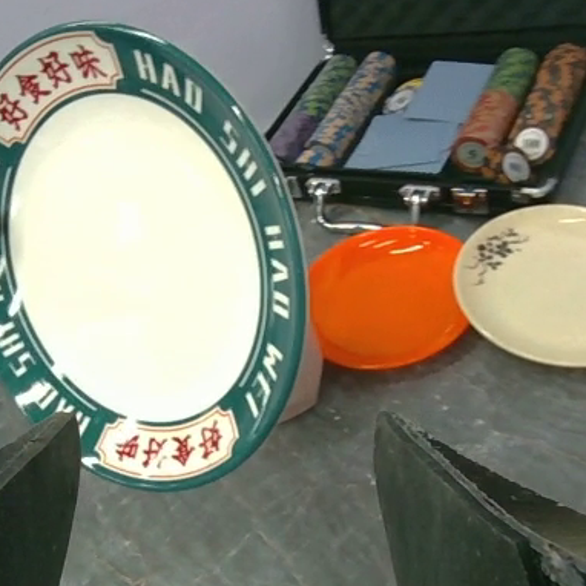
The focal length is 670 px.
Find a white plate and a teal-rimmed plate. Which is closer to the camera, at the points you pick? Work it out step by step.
White plate: at (568, 281), depth: about 48.7 cm
Teal-rimmed plate: at (134, 289), depth: about 30.3 cm
Depths: 30.3 < 48.7
Closer to the camera: teal-rimmed plate
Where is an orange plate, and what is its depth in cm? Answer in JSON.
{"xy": [387, 315], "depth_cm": 53.0}
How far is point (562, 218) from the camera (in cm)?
50.8
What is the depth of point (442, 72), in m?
0.661
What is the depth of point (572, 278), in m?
0.488
